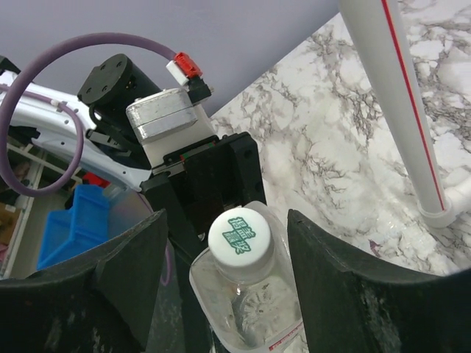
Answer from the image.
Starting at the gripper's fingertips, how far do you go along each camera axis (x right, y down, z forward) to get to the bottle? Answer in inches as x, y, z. (0.3, 1.0, -0.6)
